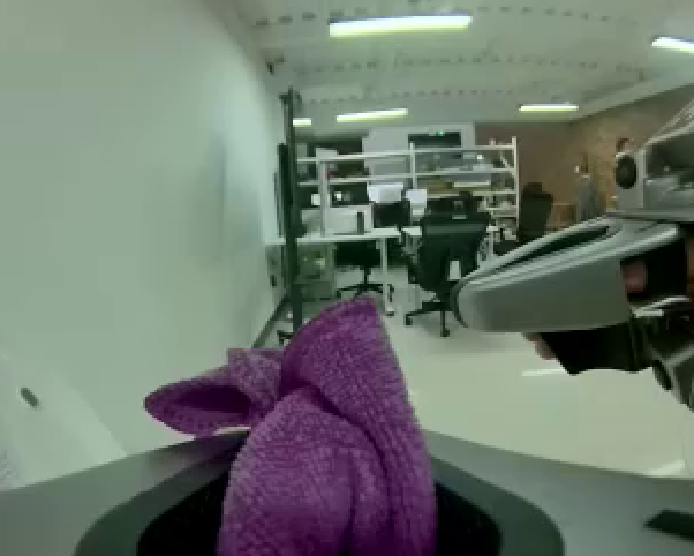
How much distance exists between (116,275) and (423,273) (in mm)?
2149

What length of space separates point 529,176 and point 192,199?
19.588ft

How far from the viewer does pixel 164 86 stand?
1241 millimetres

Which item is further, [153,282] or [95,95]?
[153,282]

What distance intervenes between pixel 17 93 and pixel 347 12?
3.300 m

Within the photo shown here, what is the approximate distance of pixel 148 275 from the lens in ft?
3.700

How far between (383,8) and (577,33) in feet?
9.183

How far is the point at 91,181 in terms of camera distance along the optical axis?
0.805 m

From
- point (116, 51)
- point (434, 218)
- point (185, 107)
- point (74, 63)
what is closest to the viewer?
point (74, 63)

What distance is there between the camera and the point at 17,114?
51.2cm

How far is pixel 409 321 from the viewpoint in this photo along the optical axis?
10.131 feet

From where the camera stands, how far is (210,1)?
1.734 meters

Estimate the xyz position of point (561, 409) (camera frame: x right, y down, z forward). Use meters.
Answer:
(1.133, 0.703, 1.664)

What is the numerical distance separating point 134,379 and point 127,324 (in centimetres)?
18.5

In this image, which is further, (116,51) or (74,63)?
(116,51)

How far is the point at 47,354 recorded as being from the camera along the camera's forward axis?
63.2 cm

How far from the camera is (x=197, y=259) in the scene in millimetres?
1564

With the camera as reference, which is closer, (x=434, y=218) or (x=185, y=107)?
(x=185, y=107)

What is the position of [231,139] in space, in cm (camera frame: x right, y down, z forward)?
(-79.2, -95.6, 221.1)

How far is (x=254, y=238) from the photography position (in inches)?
106.36

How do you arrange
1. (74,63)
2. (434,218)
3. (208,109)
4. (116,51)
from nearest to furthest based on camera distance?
(74,63)
(116,51)
(208,109)
(434,218)

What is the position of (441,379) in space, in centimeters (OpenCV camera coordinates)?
(58.4, 62.8, 210.3)

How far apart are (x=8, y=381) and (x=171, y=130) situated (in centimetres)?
125.9
